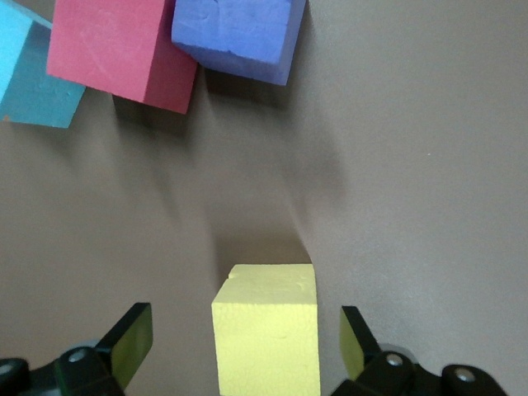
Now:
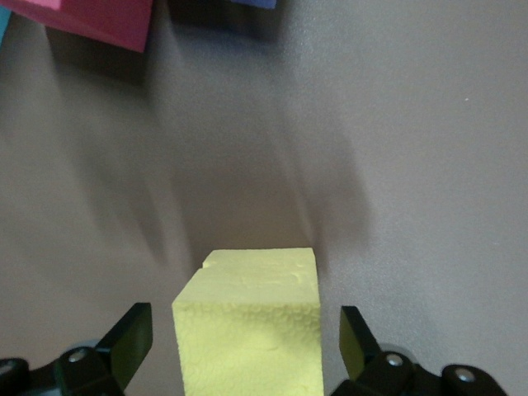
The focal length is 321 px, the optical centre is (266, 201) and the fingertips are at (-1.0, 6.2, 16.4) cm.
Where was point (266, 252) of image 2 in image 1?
[277, 266]
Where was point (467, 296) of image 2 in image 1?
[435, 303]
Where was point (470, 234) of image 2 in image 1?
[435, 255]
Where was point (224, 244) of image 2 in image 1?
[243, 260]
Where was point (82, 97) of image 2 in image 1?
[138, 146]
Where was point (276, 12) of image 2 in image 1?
[287, 88]
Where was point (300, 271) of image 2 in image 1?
[303, 281]
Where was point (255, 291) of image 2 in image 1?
[270, 295]
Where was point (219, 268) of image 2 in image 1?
[241, 278]
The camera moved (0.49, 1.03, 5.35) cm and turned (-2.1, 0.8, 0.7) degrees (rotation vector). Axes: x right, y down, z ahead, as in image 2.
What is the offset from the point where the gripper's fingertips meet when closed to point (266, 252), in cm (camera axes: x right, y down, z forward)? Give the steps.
In image 1: (277, 266)
Lens distortion: small
Without the rotation = (277, 266) rotated by (2.1, -0.8, -0.7) degrees = (273, 254)
Parallax in x = 273 − 266 = 7 px, too small to triangulate
Depth by eye ≈ 17.8 cm
Right of the camera = (x − centre x) × depth ÷ focal length = (266 − 266) × 17.8 ÷ 321 = 0.0 cm
Down from the camera = (y − centre y) × depth ÷ focal length = (252 − 201) × 17.8 ÷ 321 = 2.8 cm
Offset = (right, down, depth) − fingertips = (0.0, 2.8, 17.8) − (-1.0, 6.2, 16.4) = (1.0, -3.4, 1.4) cm
Would closing now pinch that exact spot? no
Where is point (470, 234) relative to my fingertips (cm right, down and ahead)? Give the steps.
In image 1: (435, 255)
Lens distortion: small
Without the rotation = (435, 255) rotated by (2.1, -0.8, -0.7) degrees = (429, 241)
Parallax in x = 429 − 470 = -41 px
Pixels from centre = 429 − 266 = 163 px
Depth = (focal length × move right − pixels from centre × move ahead) ÷ parallax = (321 × 0.49 − 163 × 5.35) ÷ (-41) = (157.29 − 872.05) ÷ (-41) = -714.76 ÷ (-41) = 17.4 cm
Right of the camera = (x − centre x) × depth ÷ focal length = (470 − 266) × 17.4 ÷ 321 = 11.1 cm
Down from the camera = (y − centre y) × depth ÷ focal length = (234 − 201) × 17.4 ÷ 321 = 1.8 cm
Offset = (right, down, depth) − fingertips = (11.1, 1.8, 17.4) − (-1.0, 6.2, 16.4) = (12.1, -4.4, 1.0) cm
Would closing now pinch that exact spot? no
